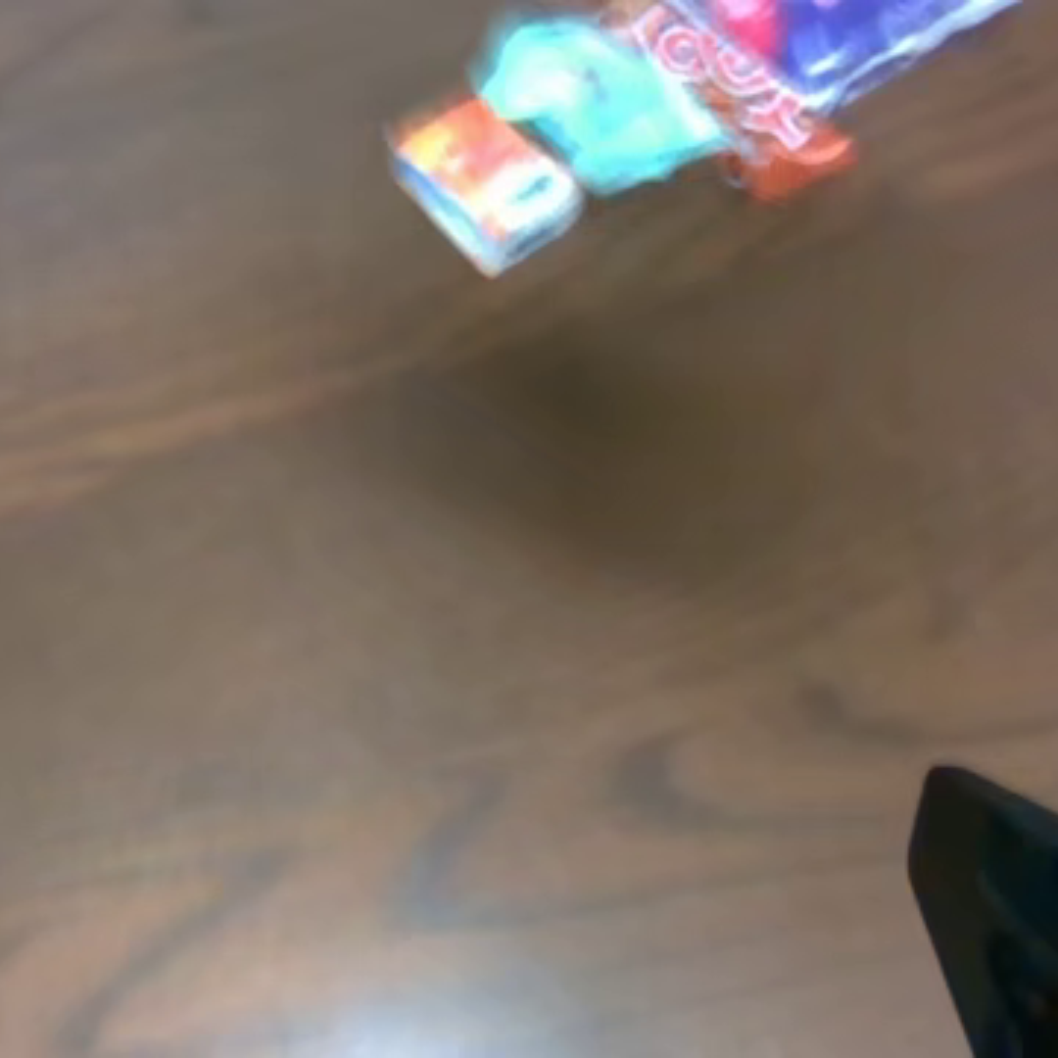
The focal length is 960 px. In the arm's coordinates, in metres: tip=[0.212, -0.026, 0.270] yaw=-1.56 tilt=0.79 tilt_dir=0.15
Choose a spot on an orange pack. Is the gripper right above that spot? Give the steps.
Orange pack: pixel (786, 151)
Going straight down, the gripper lands at: (508, 872)
Error right in the image ≈ 0.127 m
Error up in the image ≈ 0.291 m
Image right, in the arm's axes = (cos(yaw), sin(yaw)) = (cos(-1.56), sin(-1.56)) = (0.011, -1.000)
Image up, in the arm's axes = (-sin(yaw), cos(yaw)) = (1.000, 0.011)
Move = error right · image right + error up · image up = 0.127 · (0.011, -1.000) + 0.291 · (1.000, 0.011) = (0.292, -0.124) m
Goal = tip + move = (0.212, -0.026) + (0.292, -0.124) = (0.504, -0.150) m
Distance to move = √(0.292² + (-0.124)²) = 0.317 m
Lined up (within 0.02 m)? 0.317 ≥ 0.02, so no
